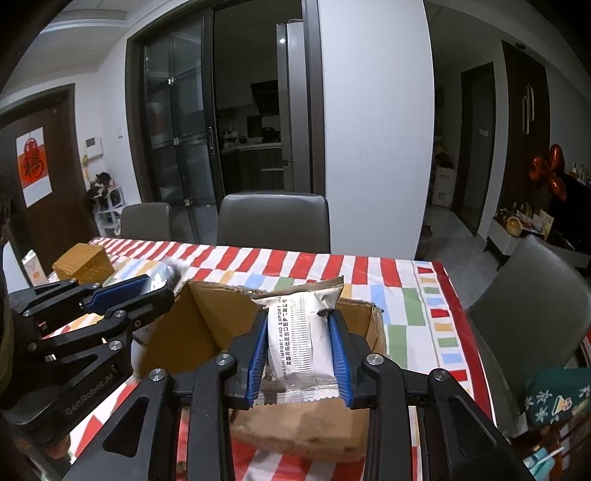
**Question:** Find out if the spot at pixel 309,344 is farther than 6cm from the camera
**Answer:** Yes.

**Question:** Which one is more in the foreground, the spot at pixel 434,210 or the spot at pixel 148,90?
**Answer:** The spot at pixel 148,90 is in front.

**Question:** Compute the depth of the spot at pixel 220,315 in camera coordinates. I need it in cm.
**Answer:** Maybe 28.4cm.

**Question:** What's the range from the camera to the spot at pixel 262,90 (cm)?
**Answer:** I'd say 275.5cm.

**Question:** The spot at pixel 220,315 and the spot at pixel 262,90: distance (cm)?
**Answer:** approx 358.6cm

